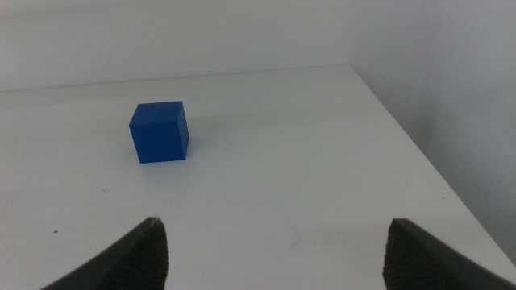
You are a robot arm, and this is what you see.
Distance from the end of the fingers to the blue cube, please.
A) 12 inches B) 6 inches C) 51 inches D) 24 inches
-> A)
